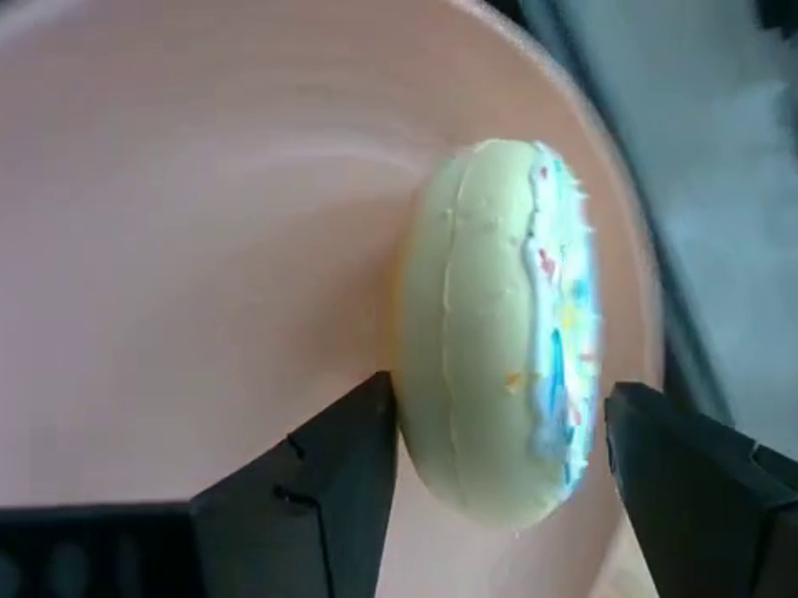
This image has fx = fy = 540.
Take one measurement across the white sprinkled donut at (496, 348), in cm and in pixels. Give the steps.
Physical size ≈ 7.4 cm
Edge pixels: (487, 524), (509, 139)
Size in pixels = √((509 − 487)² + (524 − 139)²) = 386 px
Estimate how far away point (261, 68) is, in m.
0.109
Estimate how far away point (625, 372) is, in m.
0.184
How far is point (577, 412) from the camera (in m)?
0.098
